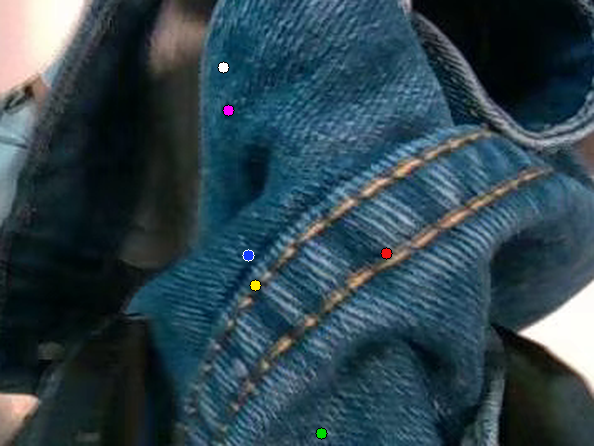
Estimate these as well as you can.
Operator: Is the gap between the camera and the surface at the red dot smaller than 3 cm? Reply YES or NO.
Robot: NO
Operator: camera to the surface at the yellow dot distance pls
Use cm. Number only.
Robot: 8.2
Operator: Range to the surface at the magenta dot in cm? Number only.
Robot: 9.7
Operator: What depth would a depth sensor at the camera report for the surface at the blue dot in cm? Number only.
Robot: 8.6
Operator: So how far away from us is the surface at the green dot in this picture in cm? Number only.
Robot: 7.9
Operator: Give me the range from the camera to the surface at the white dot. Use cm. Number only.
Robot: 9.6
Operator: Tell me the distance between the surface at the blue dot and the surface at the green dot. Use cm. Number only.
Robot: 2.4
